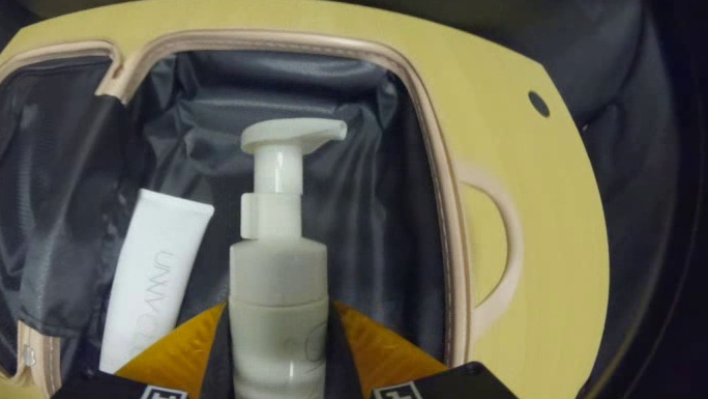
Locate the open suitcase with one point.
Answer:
[432,121]

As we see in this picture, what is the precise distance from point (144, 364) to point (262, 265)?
0.06 metres

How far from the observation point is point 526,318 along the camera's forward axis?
267mm

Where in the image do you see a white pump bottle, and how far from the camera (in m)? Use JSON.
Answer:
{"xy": [278, 297], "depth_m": 0.114}

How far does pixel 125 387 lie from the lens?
6.2 cm

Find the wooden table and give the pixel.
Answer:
(546, 194)

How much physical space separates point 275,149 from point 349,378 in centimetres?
9.5

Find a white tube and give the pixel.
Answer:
(152, 277)

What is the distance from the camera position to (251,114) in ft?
0.98

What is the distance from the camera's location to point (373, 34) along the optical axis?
384 mm

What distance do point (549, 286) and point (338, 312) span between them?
256 mm

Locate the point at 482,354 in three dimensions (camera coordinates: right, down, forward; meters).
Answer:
(0.117, 0.146, 0.245)

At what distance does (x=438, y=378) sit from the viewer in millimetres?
83

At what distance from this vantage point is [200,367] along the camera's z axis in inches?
3.48

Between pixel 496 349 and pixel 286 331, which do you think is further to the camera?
pixel 496 349

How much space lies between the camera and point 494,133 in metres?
0.34

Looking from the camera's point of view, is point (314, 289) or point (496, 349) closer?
point (314, 289)

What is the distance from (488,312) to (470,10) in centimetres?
55.6

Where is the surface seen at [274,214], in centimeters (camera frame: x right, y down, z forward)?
(-2.8, 0.6, 12.0)

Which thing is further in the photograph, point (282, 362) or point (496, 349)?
point (496, 349)

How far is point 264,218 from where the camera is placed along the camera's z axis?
11.9cm
